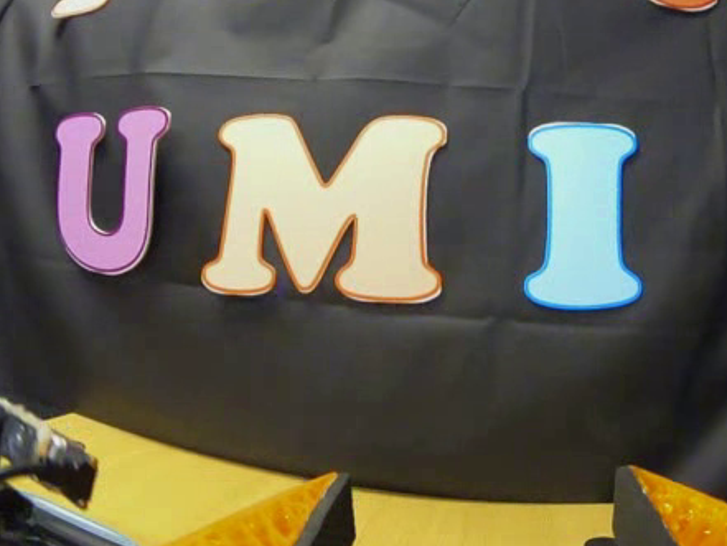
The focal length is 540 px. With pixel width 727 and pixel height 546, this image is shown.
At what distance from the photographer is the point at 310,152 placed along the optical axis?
820 millimetres

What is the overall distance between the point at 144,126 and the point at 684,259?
92.5 cm

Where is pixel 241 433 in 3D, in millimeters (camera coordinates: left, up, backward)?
(218, -305, -849)

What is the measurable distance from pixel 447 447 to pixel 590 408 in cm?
23.3

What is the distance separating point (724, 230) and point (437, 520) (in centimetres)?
66.9

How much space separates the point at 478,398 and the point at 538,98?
1.778ft

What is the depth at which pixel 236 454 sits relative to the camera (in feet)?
2.803

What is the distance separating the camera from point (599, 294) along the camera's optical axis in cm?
72.3

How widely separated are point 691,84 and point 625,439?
67.5 centimetres

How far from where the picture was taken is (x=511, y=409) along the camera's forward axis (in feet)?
2.471

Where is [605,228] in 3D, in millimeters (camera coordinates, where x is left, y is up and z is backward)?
(-358, 74, -723)

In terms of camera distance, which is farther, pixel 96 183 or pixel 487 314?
pixel 96 183

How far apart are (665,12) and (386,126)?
544mm

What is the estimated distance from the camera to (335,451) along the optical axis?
0.816m

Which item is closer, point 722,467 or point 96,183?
point 722,467

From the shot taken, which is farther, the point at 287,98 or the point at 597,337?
the point at 287,98

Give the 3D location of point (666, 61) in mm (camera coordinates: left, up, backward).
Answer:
(-485, 400, -700)

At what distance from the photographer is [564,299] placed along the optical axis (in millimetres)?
735

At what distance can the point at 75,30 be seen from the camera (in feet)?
3.029

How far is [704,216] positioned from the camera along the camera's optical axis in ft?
2.231

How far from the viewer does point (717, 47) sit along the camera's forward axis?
0.675 meters
